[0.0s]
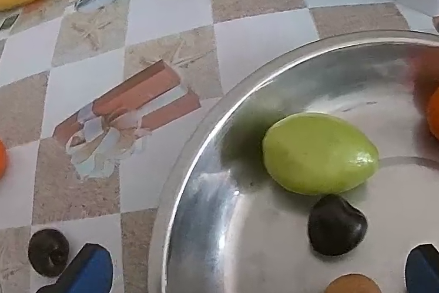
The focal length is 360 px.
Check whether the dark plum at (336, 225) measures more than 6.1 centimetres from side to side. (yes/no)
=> no
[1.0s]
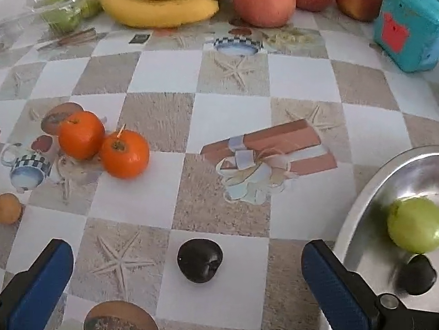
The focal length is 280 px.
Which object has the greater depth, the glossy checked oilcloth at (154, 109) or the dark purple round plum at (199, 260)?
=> the glossy checked oilcloth
